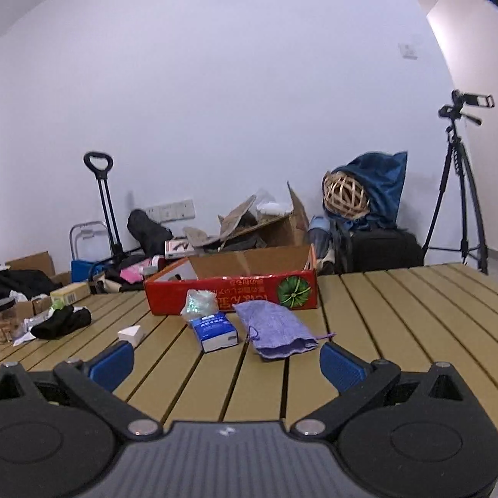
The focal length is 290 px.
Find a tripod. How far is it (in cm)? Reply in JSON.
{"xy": [463, 197], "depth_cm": 77.2}
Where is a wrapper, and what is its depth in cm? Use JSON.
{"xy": [200, 301], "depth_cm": 47.2}
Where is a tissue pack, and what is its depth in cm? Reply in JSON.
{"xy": [216, 331], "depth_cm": 40.3}
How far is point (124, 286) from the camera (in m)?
0.916
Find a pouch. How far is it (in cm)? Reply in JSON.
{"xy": [275, 331], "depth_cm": 36.7}
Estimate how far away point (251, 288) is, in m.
0.499
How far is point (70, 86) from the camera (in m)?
1.227
